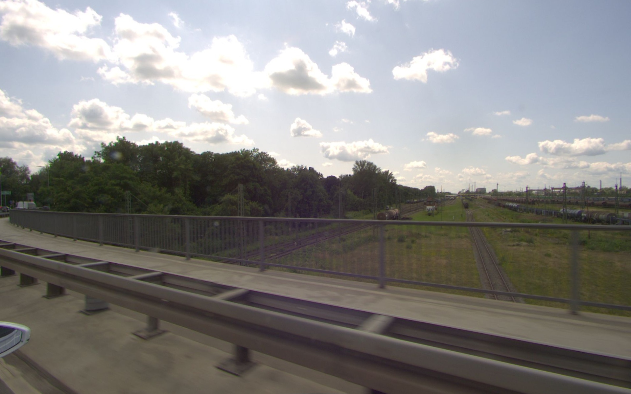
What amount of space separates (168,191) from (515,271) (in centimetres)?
7256

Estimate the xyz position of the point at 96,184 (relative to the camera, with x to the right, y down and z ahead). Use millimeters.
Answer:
(-38444, -3156, 56578)

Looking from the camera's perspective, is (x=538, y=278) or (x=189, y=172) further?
(x=189, y=172)

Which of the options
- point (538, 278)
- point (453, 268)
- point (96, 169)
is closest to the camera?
point (538, 278)

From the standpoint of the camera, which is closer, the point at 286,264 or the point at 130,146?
the point at 286,264

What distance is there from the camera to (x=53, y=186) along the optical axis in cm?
5540

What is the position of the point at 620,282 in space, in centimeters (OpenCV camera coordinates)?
(3344, 843, 3535)

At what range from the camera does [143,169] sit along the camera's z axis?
79045 mm

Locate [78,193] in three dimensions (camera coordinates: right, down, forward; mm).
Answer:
(-38892, -1425, 52926)

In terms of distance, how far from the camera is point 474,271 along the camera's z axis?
4187 centimetres

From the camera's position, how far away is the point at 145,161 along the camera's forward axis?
7893cm

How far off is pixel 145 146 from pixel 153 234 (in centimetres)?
8164

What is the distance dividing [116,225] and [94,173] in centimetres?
6016

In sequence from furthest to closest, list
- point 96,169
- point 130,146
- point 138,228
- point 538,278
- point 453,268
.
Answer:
point 130,146, point 96,169, point 453,268, point 538,278, point 138,228

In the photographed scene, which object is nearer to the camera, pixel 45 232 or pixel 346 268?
pixel 45 232

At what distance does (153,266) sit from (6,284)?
235 cm

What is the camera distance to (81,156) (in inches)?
2917

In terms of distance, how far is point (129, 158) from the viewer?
76659 mm

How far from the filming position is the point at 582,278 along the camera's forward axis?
123ft

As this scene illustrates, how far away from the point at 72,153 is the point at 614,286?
98.0m

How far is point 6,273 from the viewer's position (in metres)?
6.32

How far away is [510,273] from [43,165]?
78470 mm

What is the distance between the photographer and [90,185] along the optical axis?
55866mm
